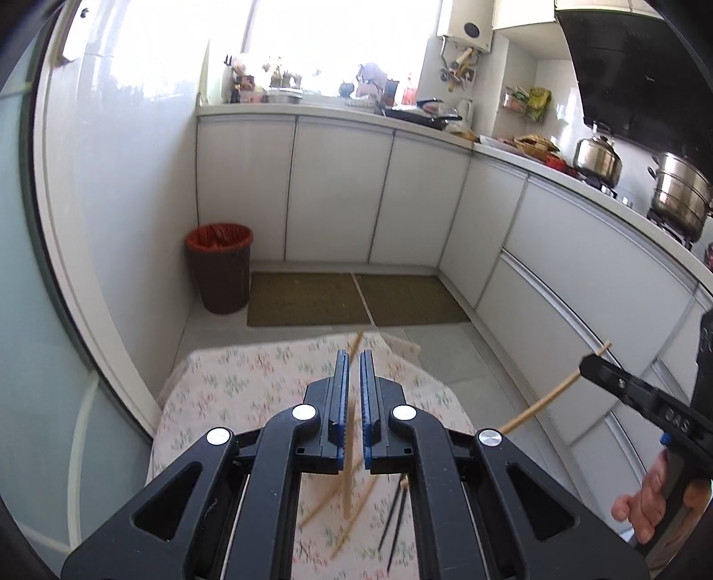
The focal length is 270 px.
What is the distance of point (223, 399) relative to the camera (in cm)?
45.5

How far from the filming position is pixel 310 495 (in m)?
0.343

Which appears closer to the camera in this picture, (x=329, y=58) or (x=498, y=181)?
(x=498, y=181)

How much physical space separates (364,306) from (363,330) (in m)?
0.159

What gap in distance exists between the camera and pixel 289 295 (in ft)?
3.903

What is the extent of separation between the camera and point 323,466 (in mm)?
65

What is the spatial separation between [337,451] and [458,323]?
49.39 inches

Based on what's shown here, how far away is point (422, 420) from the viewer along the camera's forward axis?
71mm

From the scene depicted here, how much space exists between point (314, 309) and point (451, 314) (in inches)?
25.35

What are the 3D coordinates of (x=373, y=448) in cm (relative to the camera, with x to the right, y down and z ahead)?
(0.5, 4.3, 6.6)

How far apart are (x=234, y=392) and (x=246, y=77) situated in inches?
61.73

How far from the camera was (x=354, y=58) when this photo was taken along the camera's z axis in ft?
4.047

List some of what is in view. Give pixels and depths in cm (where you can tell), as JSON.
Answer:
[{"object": "red liner", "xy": [220, 238], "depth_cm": 102.2}, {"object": "pale wooden chopstick", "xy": [357, 343]}]

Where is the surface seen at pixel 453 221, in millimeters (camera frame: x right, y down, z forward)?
(496, -361, 1313)

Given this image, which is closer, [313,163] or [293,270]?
[313,163]

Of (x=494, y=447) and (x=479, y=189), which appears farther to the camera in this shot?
(x=479, y=189)

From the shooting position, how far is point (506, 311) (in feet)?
3.182

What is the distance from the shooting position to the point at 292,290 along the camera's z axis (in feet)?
3.983
